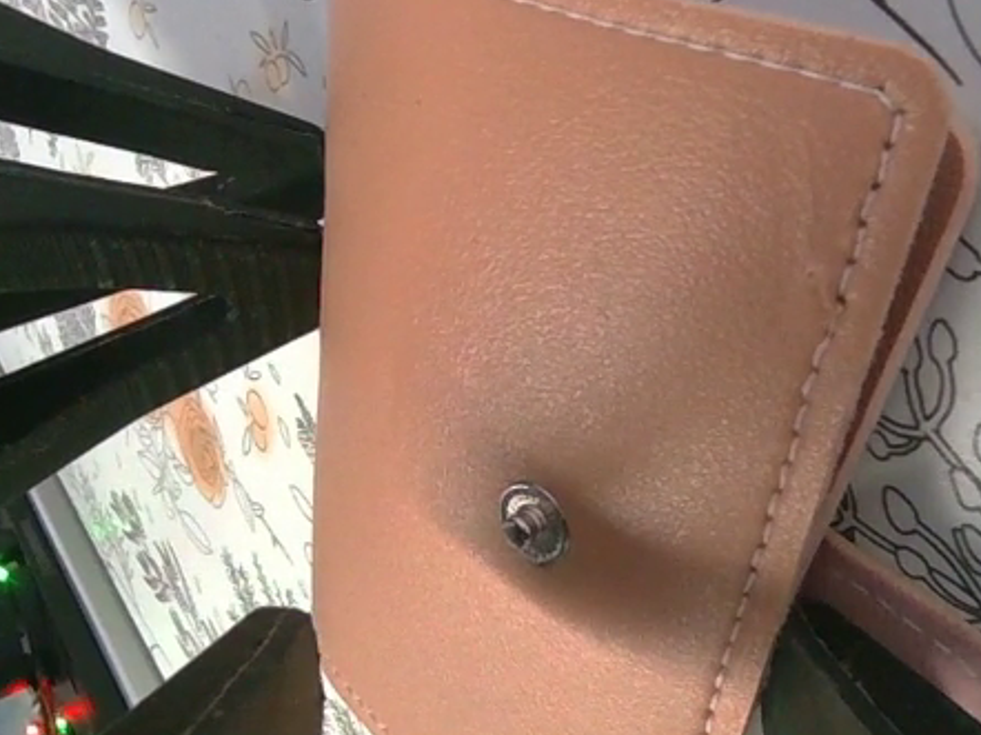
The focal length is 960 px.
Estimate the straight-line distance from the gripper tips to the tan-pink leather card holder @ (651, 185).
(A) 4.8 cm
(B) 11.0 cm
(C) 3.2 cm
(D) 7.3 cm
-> A
